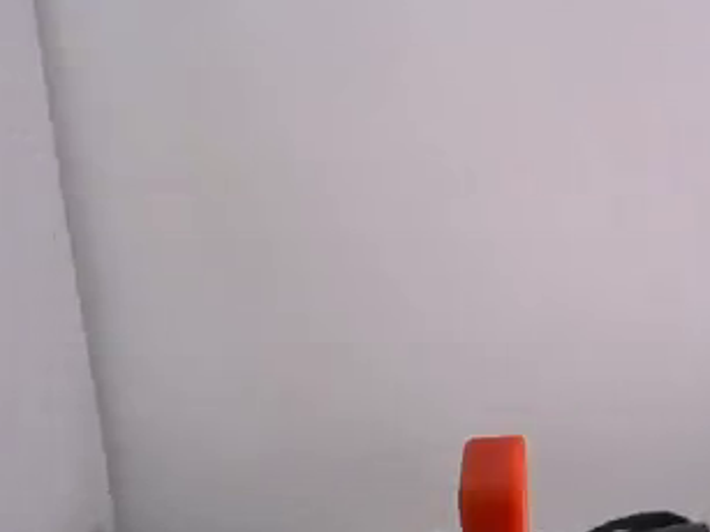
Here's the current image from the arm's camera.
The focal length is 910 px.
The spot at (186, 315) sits 1.021 m from the camera.
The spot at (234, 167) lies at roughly 0.979 m from the camera.
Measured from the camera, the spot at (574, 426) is 0.958 m away.
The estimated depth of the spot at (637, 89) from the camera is 0.879 m.
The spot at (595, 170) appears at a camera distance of 0.903 m.
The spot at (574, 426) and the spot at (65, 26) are 0.674 m apart.
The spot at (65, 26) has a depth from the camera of 0.987 m.
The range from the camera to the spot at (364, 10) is 0.920 m.
